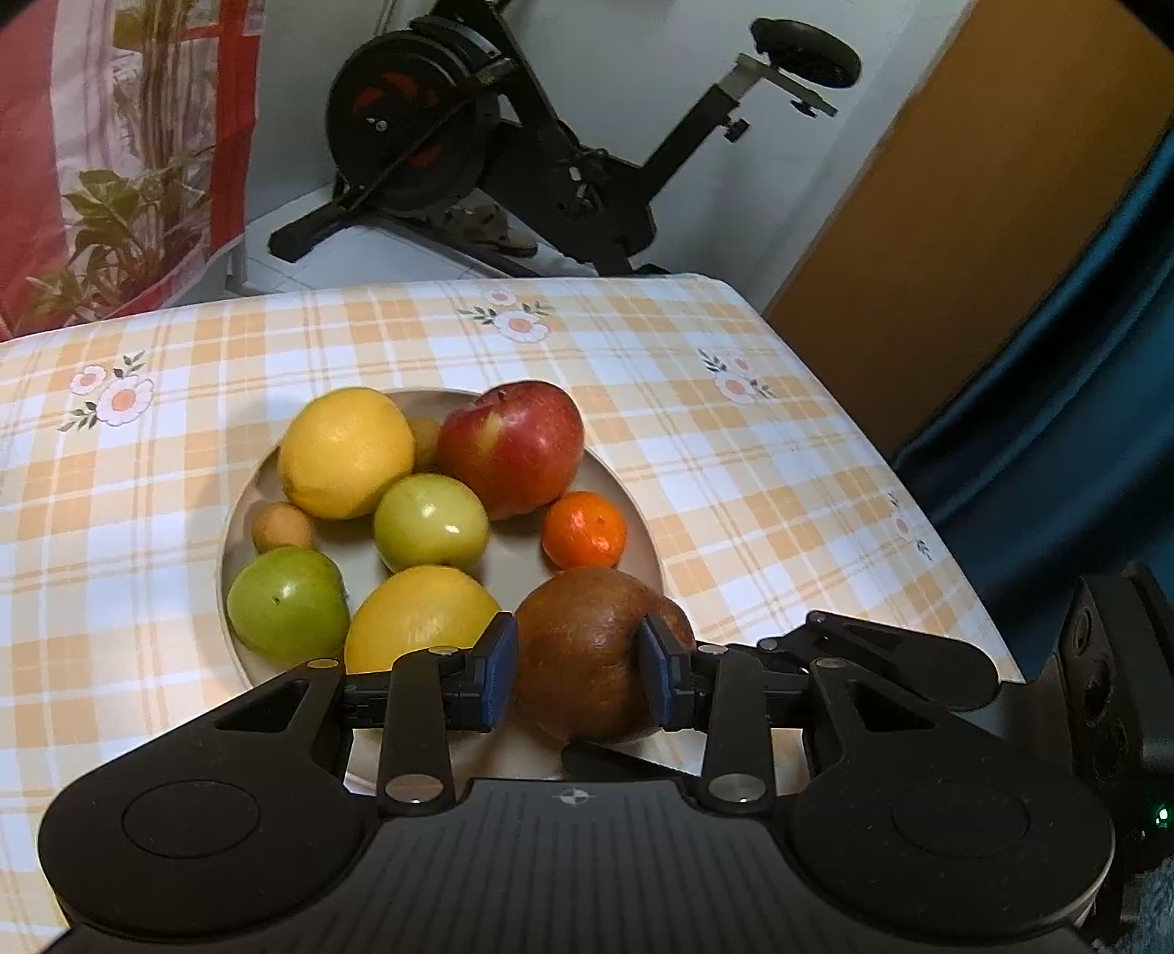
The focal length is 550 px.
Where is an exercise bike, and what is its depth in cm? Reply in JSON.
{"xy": [417, 133], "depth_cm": 95.9}
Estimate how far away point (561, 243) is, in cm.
111.0
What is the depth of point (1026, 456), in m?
0.492
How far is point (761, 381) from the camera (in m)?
0.430
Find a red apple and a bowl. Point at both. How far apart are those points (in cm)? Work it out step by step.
Red apple: at (511, 445), depth ≈ 22.7 cm
Bowl: at (511, 568), depth ≈ 25.2 cm
Offset in the image plane ≈ 5.4 cm
Depth offset = 25.2 - 22.7 = 2.5 cm
Total distance = sqrt(offset in the image plane^2 + depth offset^2) = sqrt(5.4^2 + 2.5^2) = 6.0 cm
